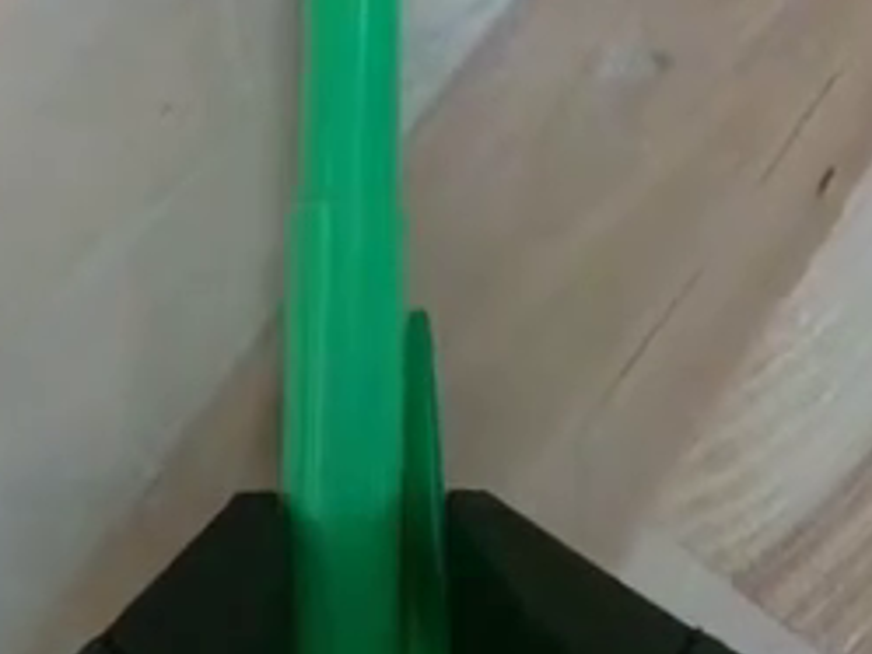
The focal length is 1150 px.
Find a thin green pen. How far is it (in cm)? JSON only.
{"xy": [341, 295], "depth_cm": 10.8}
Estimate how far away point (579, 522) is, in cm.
11.0
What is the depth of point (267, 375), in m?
0.11
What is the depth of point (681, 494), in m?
0.11
